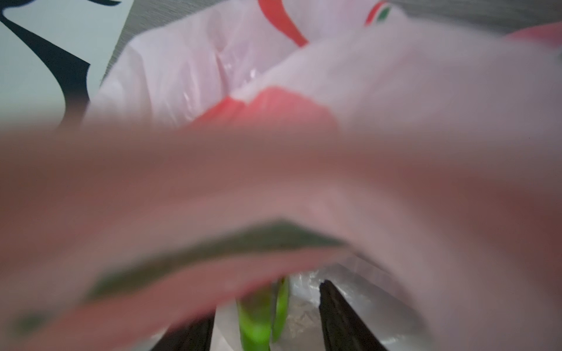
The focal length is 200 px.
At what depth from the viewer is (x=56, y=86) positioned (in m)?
0.28

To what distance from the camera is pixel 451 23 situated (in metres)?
0.12

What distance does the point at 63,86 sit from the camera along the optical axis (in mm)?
286

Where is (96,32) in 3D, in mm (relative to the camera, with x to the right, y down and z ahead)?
(-251, -198, 285)

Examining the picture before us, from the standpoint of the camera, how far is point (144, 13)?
0.22m

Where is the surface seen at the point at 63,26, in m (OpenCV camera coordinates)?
(-0.272, -0.187, 0.259)

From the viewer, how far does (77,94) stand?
29.7cm

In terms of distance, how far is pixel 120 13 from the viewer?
29.3 centimetres

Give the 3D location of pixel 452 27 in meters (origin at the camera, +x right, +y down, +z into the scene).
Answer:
(0.107, -0.082, 0.114)

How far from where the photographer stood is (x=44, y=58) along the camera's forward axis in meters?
0.26

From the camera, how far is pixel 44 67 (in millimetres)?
264

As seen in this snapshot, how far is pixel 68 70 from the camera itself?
0.924 ft
